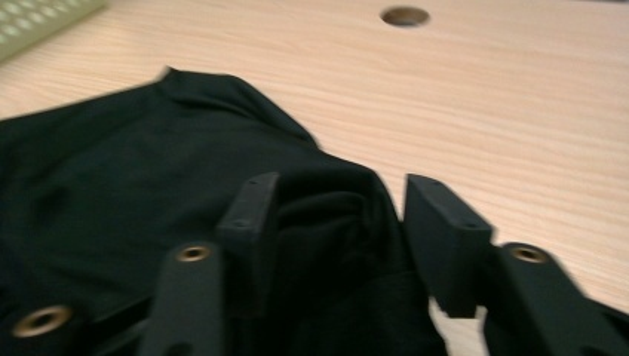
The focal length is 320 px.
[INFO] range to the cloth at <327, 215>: 18 cm
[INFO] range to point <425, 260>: 9 cm
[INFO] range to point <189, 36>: 34 cm
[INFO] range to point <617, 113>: 22 cm
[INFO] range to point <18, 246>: 18 cm
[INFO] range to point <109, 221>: 19 cm
